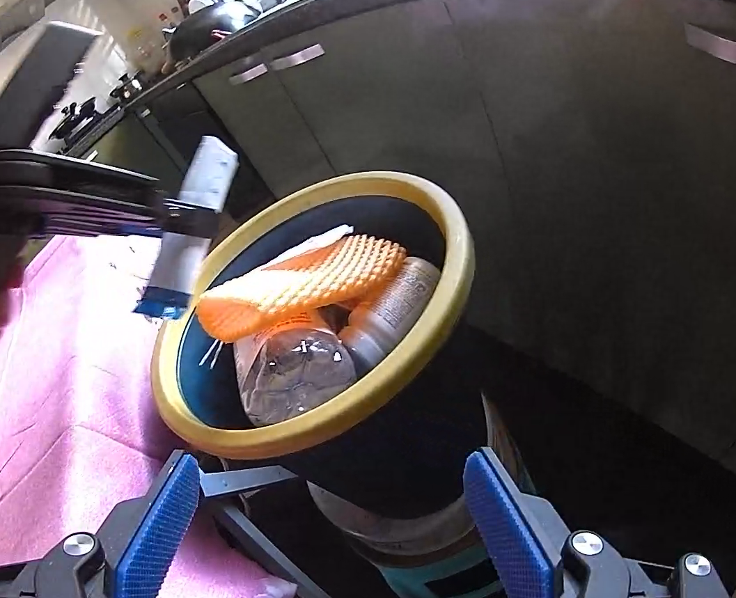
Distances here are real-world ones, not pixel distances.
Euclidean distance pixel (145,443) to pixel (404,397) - 166 millimetres.
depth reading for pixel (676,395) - 497 millimetres.
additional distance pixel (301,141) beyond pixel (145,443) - 574 millimetres.
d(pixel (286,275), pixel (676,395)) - 584 millimetres.
